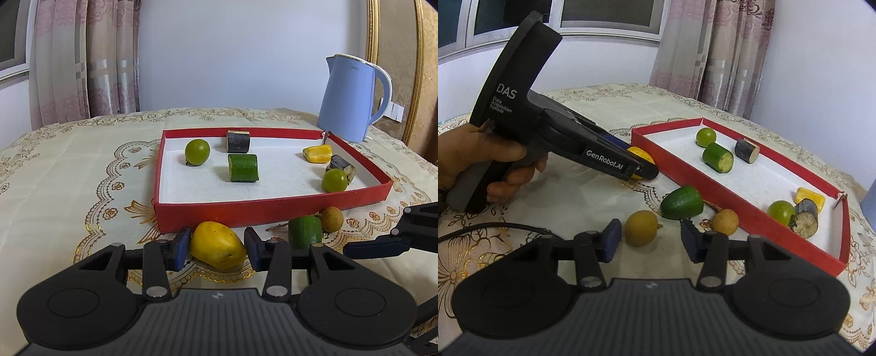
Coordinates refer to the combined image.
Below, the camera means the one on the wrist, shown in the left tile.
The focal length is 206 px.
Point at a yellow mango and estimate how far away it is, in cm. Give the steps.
Pixel: (216, 245)
Opposite edges: (210, 265), (229, 227)
Apparent size = sqrt((229 - 210)**2 + (265 - 227)**2) = 42 px
Actual size ~ 3.0 cm
Depth = focal length * actual size / apparent size = 206 * 3.0 / 42 = 14.7 cm
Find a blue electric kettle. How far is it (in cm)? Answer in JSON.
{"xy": [353, 98], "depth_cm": 41.0}
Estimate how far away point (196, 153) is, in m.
0.264
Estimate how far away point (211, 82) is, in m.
1.054
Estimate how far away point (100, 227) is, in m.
0.175
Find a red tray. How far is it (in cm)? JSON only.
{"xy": [268, 209], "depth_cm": 17.7}
